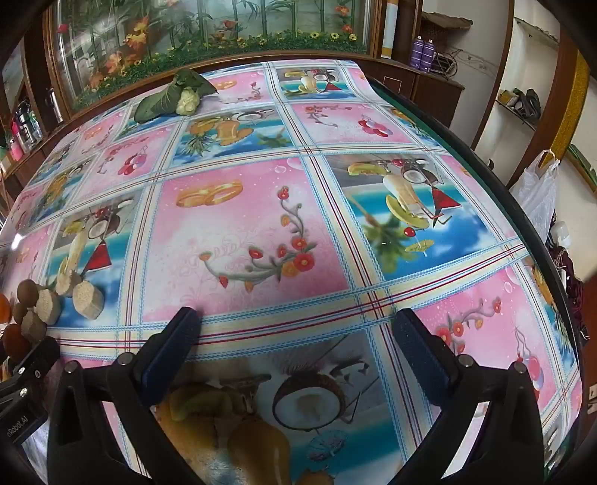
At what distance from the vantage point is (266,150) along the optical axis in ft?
0.658

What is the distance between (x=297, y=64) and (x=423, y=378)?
1.627 ft

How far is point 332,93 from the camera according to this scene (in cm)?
32.2

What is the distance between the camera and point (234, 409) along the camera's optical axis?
84mm

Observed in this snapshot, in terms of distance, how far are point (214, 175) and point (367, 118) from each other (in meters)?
0.215

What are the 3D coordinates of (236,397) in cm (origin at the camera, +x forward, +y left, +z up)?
(8.8, 2.8, -7.1)

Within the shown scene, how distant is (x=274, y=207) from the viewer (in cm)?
15.8

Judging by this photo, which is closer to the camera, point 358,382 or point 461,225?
point 358,382

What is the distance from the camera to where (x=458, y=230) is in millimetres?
149

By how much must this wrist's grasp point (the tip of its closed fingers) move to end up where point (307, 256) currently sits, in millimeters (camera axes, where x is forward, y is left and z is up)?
(6, -6, 31)

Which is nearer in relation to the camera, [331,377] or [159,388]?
[159,388]

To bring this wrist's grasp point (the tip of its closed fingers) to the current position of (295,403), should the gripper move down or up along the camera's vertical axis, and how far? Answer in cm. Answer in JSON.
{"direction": "down", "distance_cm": 3.6}

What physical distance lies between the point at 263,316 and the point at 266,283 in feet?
0.063

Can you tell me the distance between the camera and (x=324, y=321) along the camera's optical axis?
11.2cm

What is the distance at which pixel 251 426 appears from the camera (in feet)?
0.261

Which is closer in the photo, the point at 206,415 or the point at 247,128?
the point at 206,415

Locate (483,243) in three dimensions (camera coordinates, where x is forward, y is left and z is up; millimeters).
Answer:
(142, -153, 2)

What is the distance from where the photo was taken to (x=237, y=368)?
97 mm

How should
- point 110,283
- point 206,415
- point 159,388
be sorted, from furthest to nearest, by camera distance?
point 110,283 > point 206,415 > point 159,388

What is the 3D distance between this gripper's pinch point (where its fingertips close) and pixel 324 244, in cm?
4.2

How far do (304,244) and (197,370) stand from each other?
9.4cm

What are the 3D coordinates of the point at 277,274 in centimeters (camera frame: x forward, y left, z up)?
(12.8, 1.0, -1.6)

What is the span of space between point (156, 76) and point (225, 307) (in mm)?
1252

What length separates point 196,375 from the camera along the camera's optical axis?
0.304ft

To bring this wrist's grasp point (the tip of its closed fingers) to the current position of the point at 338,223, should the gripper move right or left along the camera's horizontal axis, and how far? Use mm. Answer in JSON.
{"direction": "right", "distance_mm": 28}

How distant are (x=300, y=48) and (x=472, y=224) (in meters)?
1.224

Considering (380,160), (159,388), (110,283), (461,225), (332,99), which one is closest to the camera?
(159,388)
